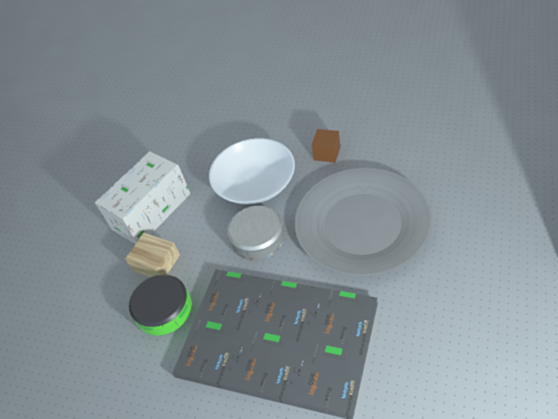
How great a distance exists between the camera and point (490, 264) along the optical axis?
0.814 m

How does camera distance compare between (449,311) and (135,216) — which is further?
(135,216)

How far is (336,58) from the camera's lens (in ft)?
3.791

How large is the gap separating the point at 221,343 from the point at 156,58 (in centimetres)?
71.3

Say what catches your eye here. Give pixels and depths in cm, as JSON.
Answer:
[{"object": "cube", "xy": [326, 145], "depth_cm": 95.6}, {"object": "box", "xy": [143, 197], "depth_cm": 89.7}]

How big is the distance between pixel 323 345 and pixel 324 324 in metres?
0.030

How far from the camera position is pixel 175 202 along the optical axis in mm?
964

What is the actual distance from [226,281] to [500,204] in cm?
42.6

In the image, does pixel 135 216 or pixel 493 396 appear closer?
pixel 493 396

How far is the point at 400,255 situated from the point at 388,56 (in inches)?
18.79

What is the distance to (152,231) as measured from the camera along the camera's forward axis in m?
0.944

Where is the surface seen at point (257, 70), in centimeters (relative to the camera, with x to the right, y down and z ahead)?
(-4.3, -28.1, 117.2)

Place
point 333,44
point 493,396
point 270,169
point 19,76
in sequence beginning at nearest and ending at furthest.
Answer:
1. point 493,396
2. point 270,169
3. point 333,44
4. point 19,76

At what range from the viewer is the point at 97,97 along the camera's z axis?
47.19 inches

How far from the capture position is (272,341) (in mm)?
775

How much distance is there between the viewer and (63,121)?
116.5 centimetres

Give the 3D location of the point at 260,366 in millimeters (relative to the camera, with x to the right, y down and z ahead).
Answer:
(-24, 204, 756)

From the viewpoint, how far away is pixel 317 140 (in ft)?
3.167
